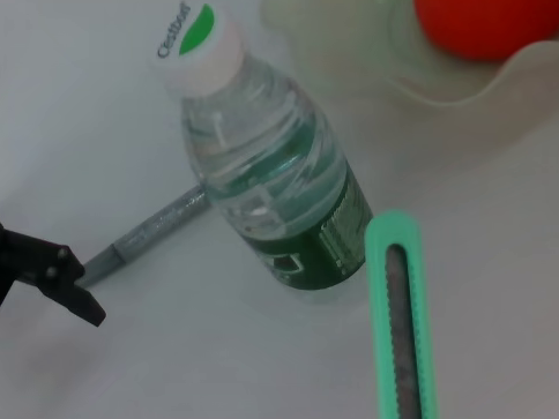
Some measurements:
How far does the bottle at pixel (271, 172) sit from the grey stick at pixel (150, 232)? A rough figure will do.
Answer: 17 centimeters
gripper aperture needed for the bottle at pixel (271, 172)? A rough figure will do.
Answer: 6 centimeters
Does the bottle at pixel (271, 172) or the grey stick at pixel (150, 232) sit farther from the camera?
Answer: the grey stick
